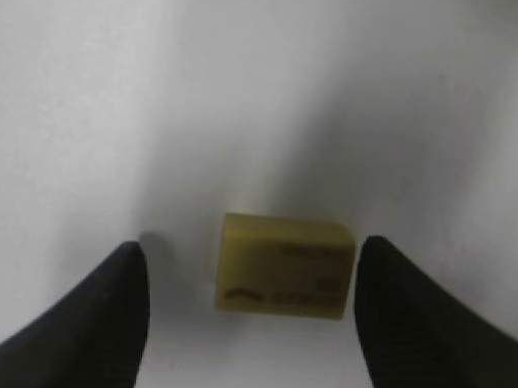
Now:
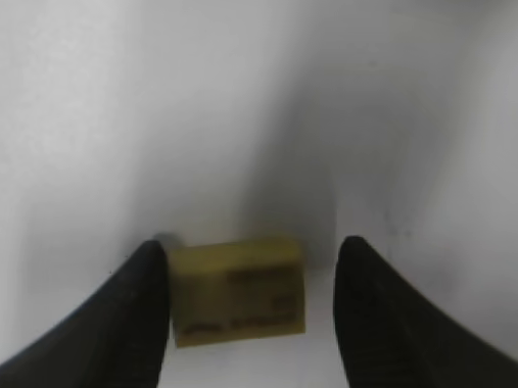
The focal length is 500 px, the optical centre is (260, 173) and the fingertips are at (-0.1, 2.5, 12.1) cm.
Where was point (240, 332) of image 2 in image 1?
[282, 306]
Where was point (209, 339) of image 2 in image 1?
[252, 307]
